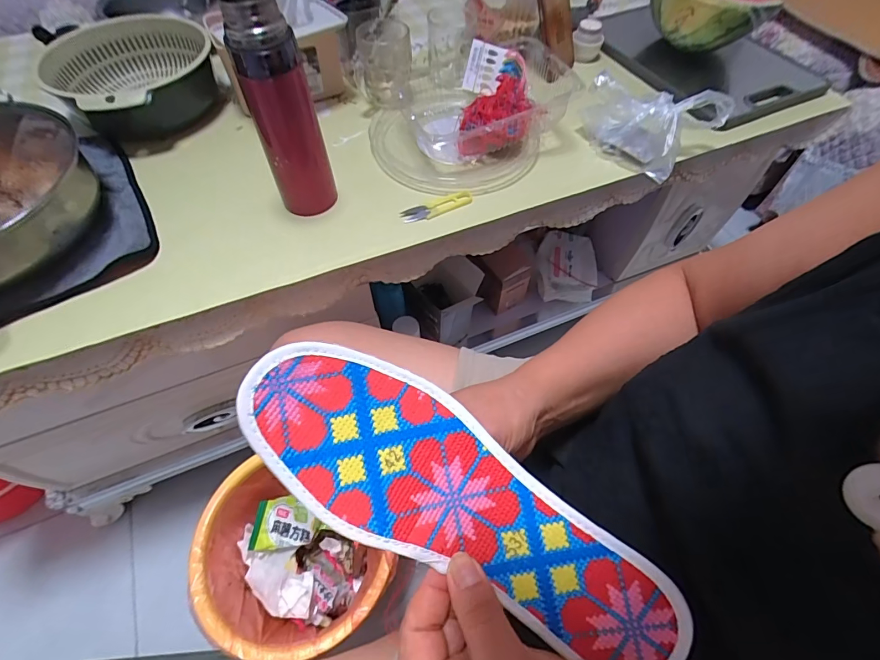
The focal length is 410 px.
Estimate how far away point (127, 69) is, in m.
0.560
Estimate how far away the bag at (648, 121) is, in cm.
57.8
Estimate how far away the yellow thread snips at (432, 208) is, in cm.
52.8
